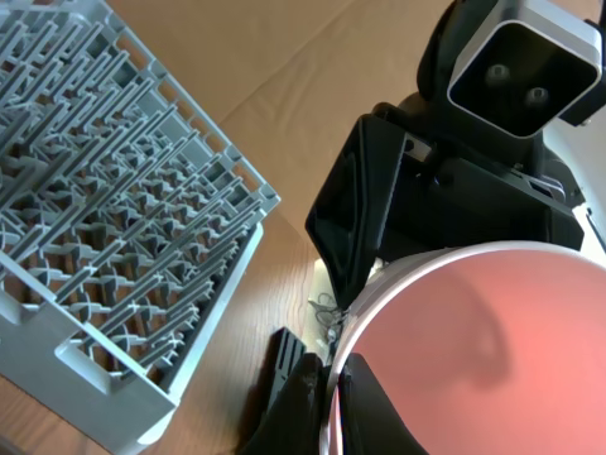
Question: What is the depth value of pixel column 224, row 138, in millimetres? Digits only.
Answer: 778

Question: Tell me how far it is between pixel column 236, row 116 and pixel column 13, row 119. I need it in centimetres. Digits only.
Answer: 47.3

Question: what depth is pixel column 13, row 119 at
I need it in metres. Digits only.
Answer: 0.511

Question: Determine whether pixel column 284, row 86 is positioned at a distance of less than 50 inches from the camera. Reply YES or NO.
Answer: YES

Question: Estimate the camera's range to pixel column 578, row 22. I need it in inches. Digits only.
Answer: 5.5

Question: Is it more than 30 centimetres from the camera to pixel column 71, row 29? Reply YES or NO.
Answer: YES

